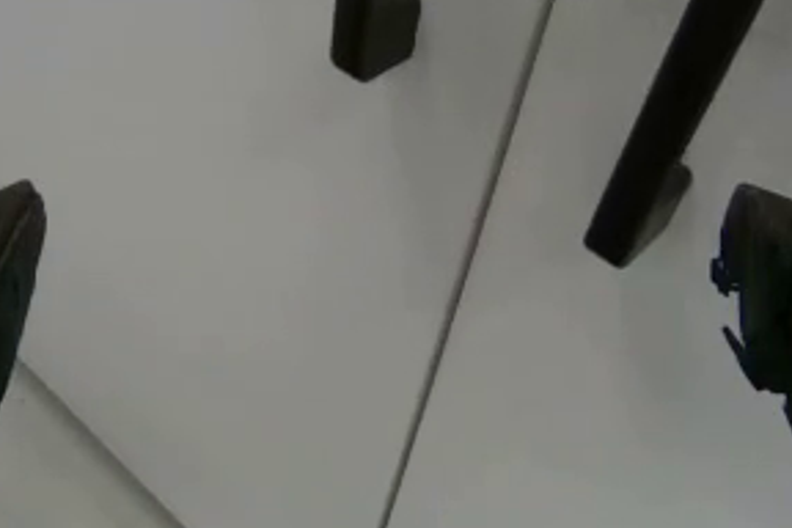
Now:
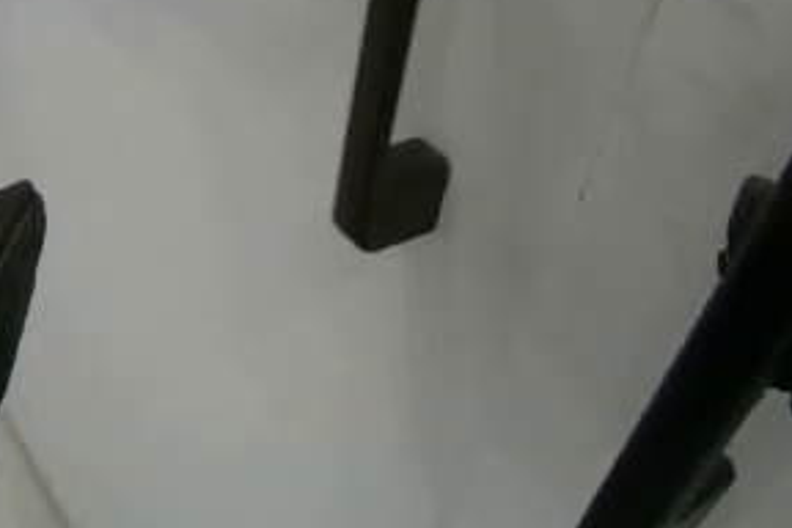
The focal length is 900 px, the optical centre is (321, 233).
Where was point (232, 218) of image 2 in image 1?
[225, 78]
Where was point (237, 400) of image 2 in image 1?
[245, 240]
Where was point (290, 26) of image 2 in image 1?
out of view
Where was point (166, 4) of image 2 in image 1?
out of view
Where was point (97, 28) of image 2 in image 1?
out of view
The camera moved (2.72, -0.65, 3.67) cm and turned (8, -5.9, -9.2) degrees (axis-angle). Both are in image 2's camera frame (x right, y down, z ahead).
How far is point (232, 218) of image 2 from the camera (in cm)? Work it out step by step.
In image 1: (225, 78)
Lens distortion: small
Without the rotation = (225, 78) rotated by (-8, 5.9, 9.2) degrees = (334, 199)
Disparity in x = 334 - 232 = 102 px
Pixels from centre = 334 - 321 = 13 px
Depth = (focal length * move right - pixels from centre * move ahead) / disparity = (900 * 2.72 - 13 * 3.67) / 102 = (2448 - 47.71) / 102 = 2400.29 / 102 = 23.5 cm
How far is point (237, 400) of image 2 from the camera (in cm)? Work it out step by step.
In image 1: (245, 240)
Lens distortion: small
Without the rotation = (245, 240) rotated by (-8, 5.9, 9.2) degrees = (327, 361)
Disparity in x = 327 - 237 = 90 px
Pixels from centre = 327 - 321 = 6 px
Depth = (focal length * move right - pixels from centre * move ahead) / disparity = (900 * 2.72 - 6 * 3.67) / 90 = (2448 - 22.02) / 90 = 2425.98 / 90 = 27.0 cm
